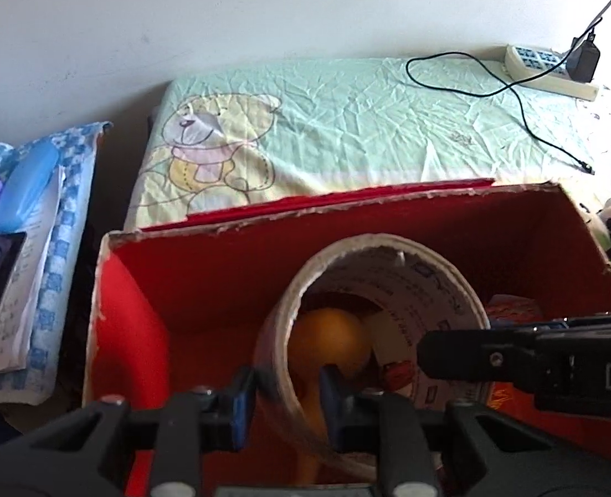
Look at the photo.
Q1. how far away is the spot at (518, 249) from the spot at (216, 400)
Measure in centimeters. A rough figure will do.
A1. Straight-line distance, the spot at (216, 400) to the spot at (518, 249): 24 centimeters.

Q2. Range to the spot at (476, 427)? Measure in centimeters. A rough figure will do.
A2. The spot at (476, 427) lies at roughly 8 centimeters from the camera.

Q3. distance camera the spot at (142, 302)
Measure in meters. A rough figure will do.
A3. The spot at (142, 302) lies at roughly 0.26 meters from the camera.

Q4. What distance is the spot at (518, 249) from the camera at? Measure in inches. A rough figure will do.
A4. The distance between the lens and the spot at (518, 249) is 10 inches.

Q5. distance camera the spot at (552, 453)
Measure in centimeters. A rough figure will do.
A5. The camera sees the spot at (552, 453) at a depth of 6 centimeters.

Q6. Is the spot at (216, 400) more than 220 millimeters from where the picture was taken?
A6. no

